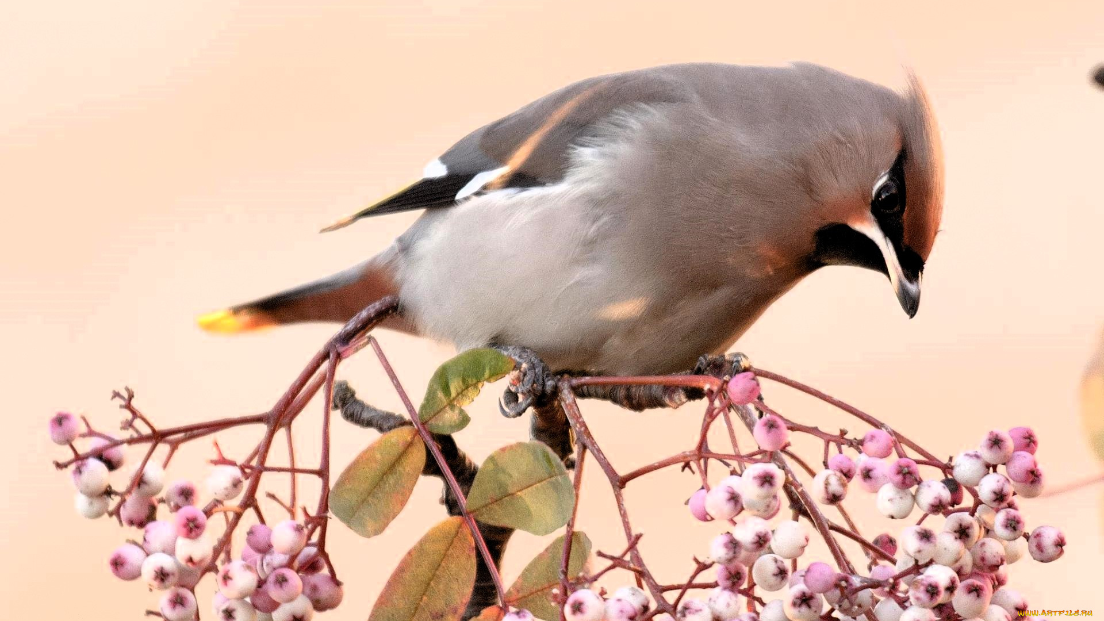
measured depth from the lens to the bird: 43.7 cm
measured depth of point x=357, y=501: 33.5 cm
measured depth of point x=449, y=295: 46.6 cm
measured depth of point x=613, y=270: 43.6 cm
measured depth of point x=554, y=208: 44.7 cm
